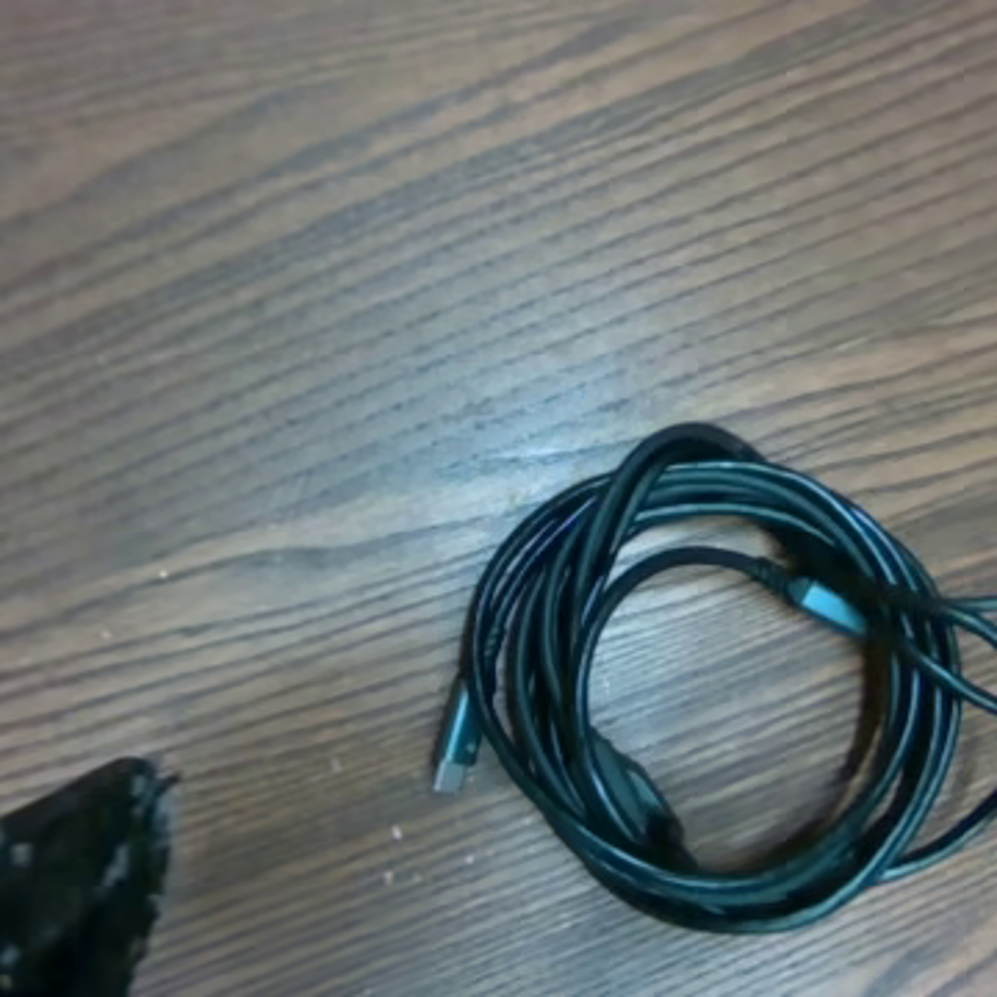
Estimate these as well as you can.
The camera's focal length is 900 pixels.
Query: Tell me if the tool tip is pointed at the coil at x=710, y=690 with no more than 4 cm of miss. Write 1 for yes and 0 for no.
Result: 0
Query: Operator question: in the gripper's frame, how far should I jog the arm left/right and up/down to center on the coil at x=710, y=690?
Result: 2.8 cm to the right, then 8.3 cm down
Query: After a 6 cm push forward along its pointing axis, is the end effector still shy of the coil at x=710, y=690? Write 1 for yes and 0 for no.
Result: 1
